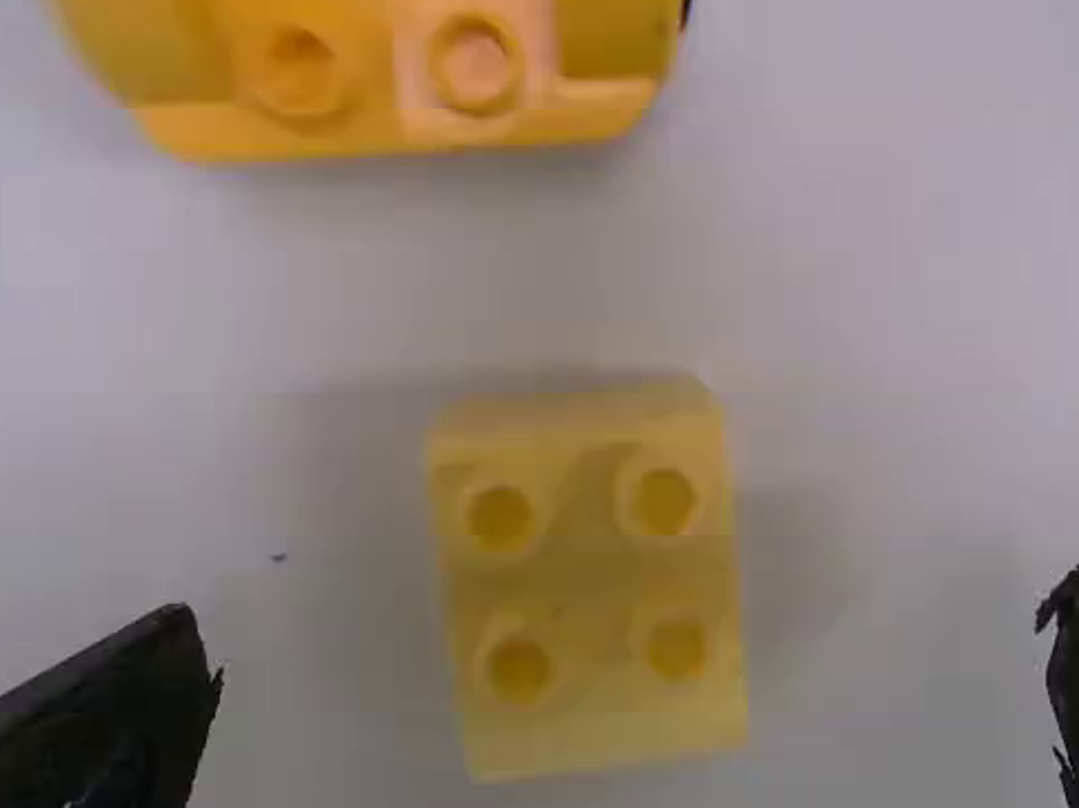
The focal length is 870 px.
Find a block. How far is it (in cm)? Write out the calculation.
Pixel: (585, 505)
Opposite edges: (568, 395), (614, 765)
Span in the image = √((614 − 568)² + (765 − 395)²) = 373 px
Physical span ≈ 4.1 cm
Distance from the camera = focal length × physical span ÷ span in the image = 870 × 4.1 ÷ 373 = 9.6 cm
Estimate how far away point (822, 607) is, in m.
0.113
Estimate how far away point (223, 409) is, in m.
0.103
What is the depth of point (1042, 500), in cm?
11.2
